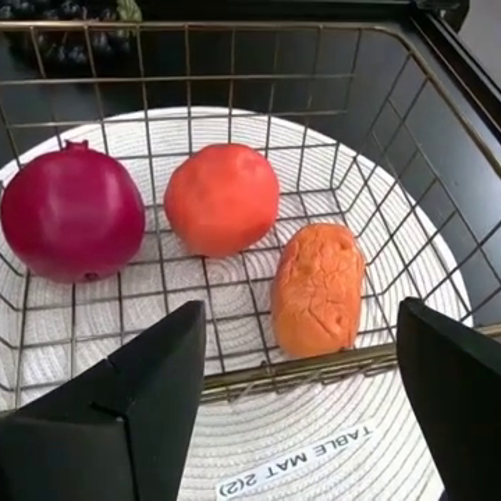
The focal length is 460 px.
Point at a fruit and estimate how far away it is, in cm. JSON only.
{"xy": [71, 208], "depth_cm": 24.7}
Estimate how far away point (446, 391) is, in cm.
8.2
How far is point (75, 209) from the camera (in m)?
0.248
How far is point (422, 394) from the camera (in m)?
0.092
